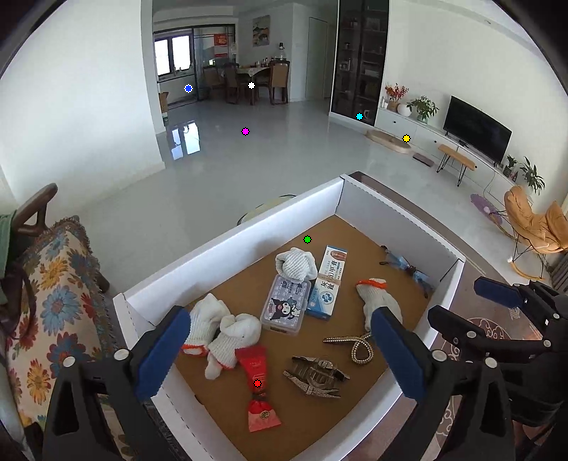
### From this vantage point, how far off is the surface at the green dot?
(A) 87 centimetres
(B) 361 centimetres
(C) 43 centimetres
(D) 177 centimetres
(C) 43 centimetres

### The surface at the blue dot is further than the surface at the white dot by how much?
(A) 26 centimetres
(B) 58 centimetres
(B) 58 centimetres

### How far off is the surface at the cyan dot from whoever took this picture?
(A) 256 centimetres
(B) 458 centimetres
(A) 256 centimetres

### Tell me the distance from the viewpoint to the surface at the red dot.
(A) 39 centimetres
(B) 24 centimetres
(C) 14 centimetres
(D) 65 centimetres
(B) 24 centimetres

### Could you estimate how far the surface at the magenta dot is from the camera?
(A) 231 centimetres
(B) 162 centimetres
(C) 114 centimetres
(A) 231 centimetres

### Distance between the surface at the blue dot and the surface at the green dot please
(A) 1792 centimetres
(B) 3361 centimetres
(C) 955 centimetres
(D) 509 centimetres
(D) 509 centimetres

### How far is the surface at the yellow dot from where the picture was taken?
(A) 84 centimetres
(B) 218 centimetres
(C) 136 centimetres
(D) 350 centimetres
(B) 218 centimetres

